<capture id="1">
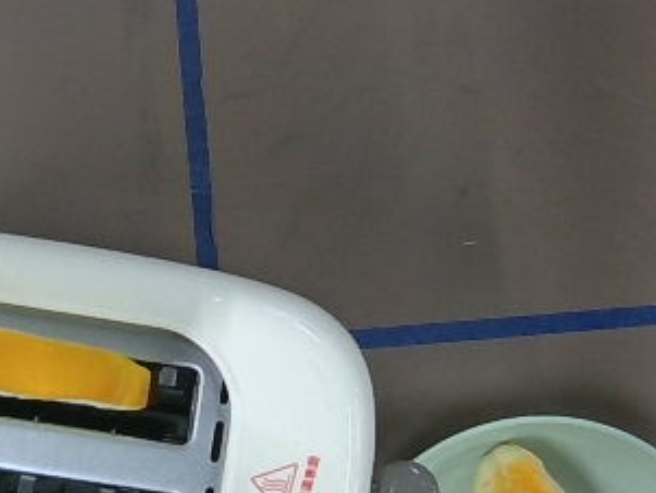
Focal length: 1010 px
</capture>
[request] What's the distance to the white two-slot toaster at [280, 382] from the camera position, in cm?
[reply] 32.3 centimetres.
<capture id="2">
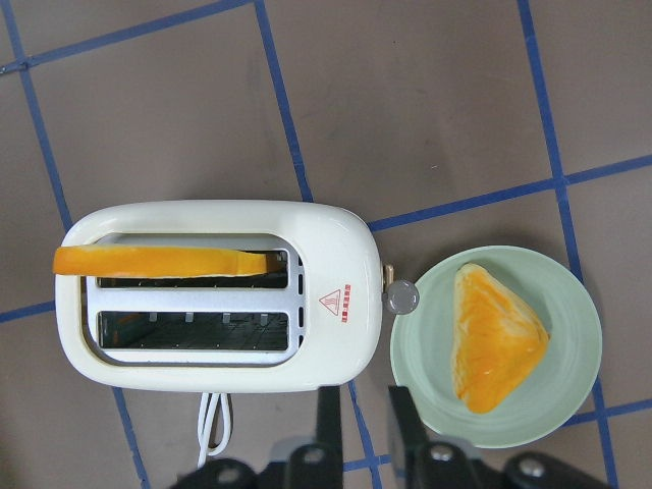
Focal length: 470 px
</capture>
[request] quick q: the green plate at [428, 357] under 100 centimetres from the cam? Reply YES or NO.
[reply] YES.
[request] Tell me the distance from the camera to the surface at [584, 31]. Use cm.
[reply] 43.7 centimetres.
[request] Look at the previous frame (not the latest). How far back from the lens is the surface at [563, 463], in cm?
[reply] 49.9 centimetres.
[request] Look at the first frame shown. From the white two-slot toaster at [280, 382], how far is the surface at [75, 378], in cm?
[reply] 8.7 centimetres.
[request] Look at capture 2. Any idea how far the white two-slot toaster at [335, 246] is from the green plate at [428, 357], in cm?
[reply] 22.6 centimetres.
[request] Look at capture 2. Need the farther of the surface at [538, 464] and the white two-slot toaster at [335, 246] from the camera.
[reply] The white two-slot toaster at [335, 246].
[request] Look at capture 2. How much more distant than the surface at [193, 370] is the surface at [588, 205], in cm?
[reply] 14.0 centimetres.
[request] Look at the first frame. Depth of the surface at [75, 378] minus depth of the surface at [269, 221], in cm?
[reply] -23.4 centimetres.
